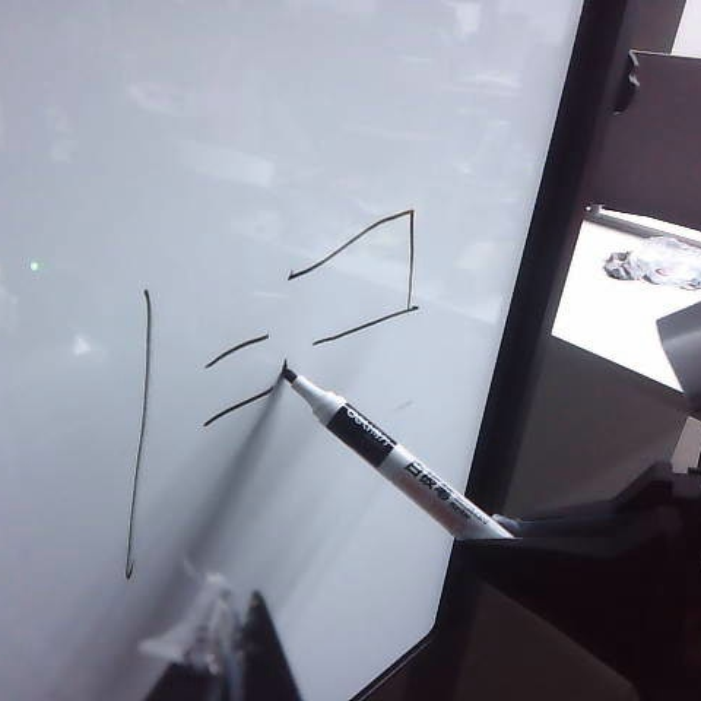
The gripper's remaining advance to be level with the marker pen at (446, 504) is 0.145 m.
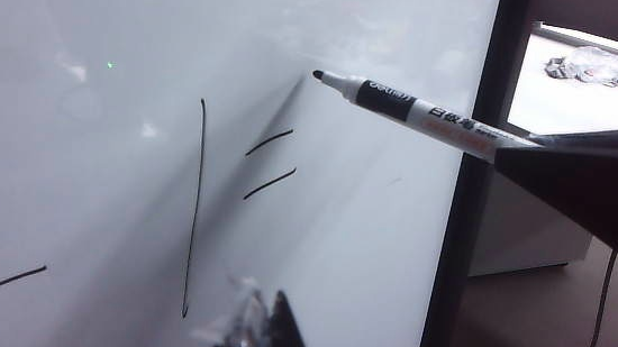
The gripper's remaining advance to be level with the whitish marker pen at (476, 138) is 0.130 m.
